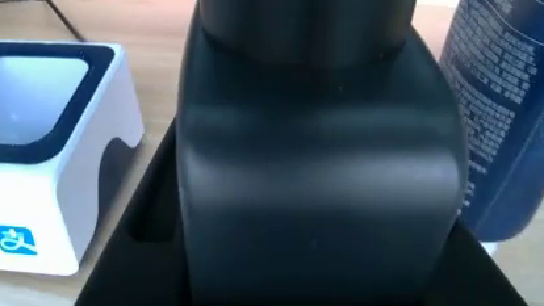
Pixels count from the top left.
Query: What distance separates pixel x=70, y=133 from the camera?
A) 0.101 metres B) 0.186 metres C) 0.344 metres
Result: B
Query: I'm checking: pixel x=510, y=22 further than 0.3 metres from the camera?
A) Yes B) No
Result: B
Query: does pixel x=363, y=162 sit closer to the lens than pixel x=160, y=55 does
A) No B) Yes
Result: B
Query: Range to pixel x=543, y=235?
A) 0.554 metres B) 0.224 metres C) 0.143 metres D) 0.352 metres
Result: B
